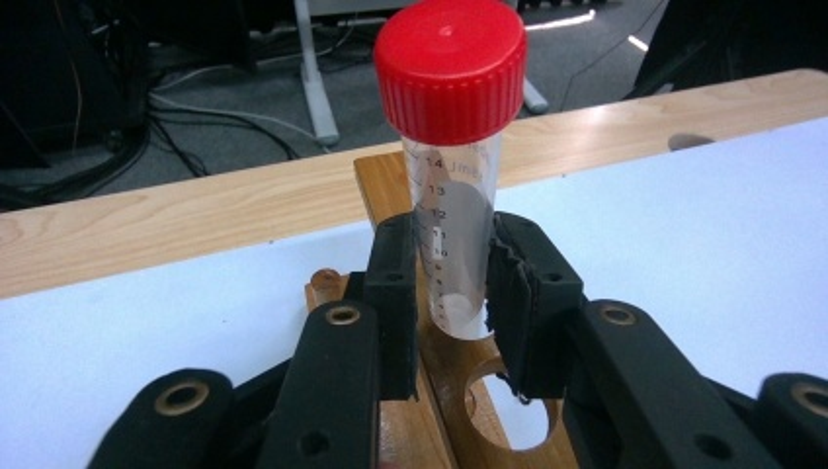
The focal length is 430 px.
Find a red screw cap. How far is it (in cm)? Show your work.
Location: (450, 49)
Opposite edges: (377, 72), (524, 72)
Size in pixels = 524 − 377 = 147 px
True size ≈ 2.1 cm
Depth = focal length × true size ÷ size in pixels = 430 × 2.1 ÷ 147 = 6.1 cm
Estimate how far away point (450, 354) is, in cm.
9.7
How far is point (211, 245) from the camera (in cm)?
27.0
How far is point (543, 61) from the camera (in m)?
1.755
